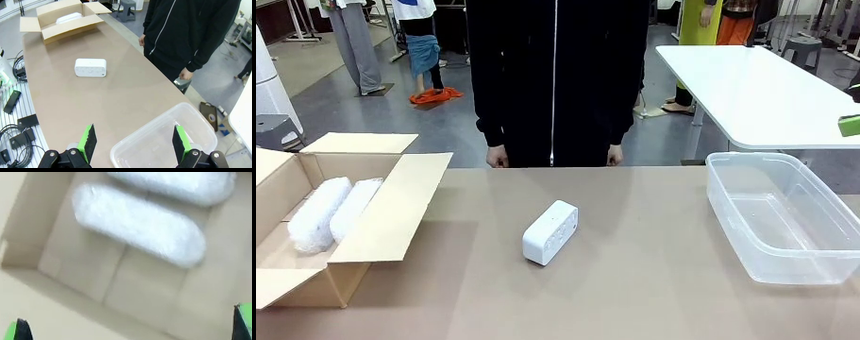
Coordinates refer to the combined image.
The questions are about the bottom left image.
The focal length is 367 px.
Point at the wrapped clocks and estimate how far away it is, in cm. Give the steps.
Position in the image: (137, 223)
Edge pixels: (72, 195), (204, 250)
Size in the image = √((204 − 72)² + (250 − 195)²) = 143 px
Actual size ≈ 18.3 cm
Depth = focal length × actual size ÷ size in the image = 367 × 18.3 ÷ 143 = 47.0 cm
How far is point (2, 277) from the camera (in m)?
0.458
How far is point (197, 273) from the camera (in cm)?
47.5
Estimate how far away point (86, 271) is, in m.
0.531
